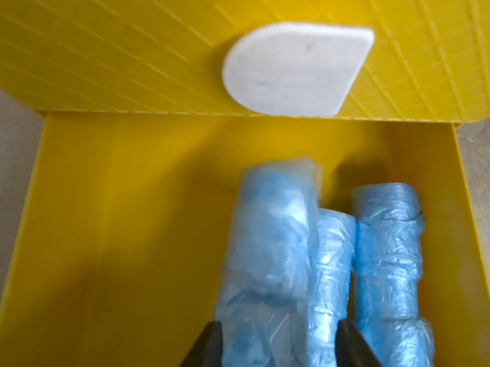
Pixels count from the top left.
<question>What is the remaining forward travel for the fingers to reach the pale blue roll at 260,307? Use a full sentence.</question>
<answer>Ignoring sideways offset, the pale blue roll at 260,307 is ahead of the fingertips along the gripper's pointing direction by 0.9 cm.</answer>
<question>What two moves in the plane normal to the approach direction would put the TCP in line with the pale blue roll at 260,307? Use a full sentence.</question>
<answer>Centering the claw on the pale blue roll at 260,307 means moving it 0.8 cm to the left and 0.2 cm up.</answer>
